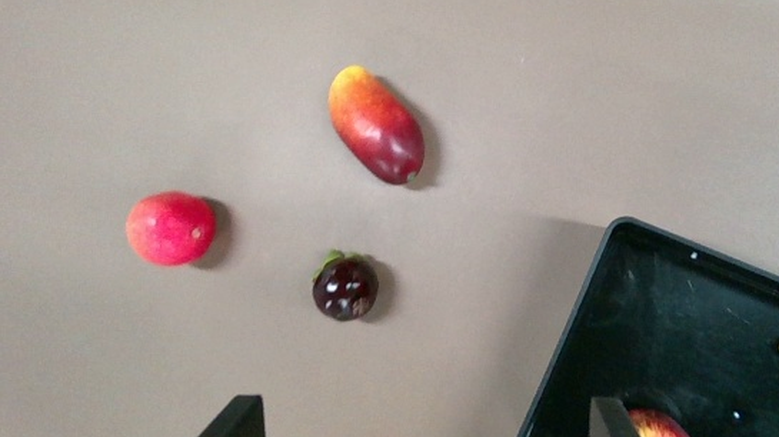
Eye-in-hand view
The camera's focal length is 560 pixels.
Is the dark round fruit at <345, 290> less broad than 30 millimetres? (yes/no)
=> no
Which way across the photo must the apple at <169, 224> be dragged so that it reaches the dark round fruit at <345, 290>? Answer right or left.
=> right
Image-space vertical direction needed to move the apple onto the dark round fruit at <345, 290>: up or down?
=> down
